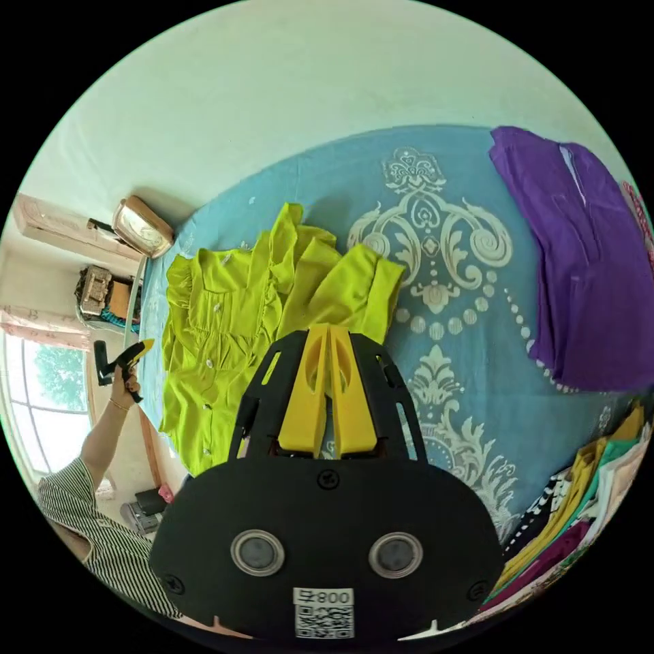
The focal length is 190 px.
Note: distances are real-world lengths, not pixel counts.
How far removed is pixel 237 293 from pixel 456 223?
0.533 metres

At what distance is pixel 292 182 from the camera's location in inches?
18.18

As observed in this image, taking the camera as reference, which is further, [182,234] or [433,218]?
[182,234]

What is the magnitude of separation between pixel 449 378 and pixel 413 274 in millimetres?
181

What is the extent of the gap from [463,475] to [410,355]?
0.753 feet

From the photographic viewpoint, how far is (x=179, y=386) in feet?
1.888

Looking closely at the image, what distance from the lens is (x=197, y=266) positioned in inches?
21.85

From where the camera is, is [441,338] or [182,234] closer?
[441,338]

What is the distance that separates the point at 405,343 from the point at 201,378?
1.965 ft

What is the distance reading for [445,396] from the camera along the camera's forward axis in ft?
0.831

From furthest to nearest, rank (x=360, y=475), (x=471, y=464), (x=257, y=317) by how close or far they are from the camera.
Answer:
(x=257, y=317) → (x=471, y=464) → (x=360, y=475)

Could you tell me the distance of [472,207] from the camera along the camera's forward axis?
25.8cm

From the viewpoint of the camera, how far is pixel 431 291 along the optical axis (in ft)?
0.936

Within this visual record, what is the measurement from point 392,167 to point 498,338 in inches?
16.98

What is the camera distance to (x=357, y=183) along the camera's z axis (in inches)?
14.61

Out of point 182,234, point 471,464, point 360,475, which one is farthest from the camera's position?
point 182,234

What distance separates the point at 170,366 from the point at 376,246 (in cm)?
80.1

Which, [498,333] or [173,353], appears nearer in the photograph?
[498,333]

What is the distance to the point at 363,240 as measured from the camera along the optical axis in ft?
1.151

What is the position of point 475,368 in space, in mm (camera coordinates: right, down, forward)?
(226, 56, 239)

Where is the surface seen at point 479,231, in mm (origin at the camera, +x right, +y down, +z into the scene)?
(275, -180, 252)

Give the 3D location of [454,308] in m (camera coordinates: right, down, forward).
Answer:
(0.202, -0.036, 0.266)

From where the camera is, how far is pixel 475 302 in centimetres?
25.1
